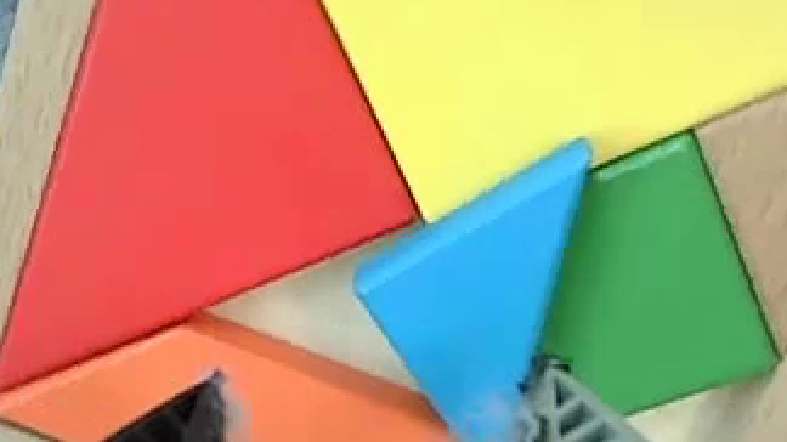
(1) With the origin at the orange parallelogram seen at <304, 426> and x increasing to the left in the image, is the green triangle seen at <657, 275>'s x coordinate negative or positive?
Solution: negative
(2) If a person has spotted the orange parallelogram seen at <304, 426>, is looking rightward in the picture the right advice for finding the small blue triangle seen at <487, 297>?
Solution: yes
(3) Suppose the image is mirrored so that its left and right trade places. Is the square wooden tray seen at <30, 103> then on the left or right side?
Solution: right
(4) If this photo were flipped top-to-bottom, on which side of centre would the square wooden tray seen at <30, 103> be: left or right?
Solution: left
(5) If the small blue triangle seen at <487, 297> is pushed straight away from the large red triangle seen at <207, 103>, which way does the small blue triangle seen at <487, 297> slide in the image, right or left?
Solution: right
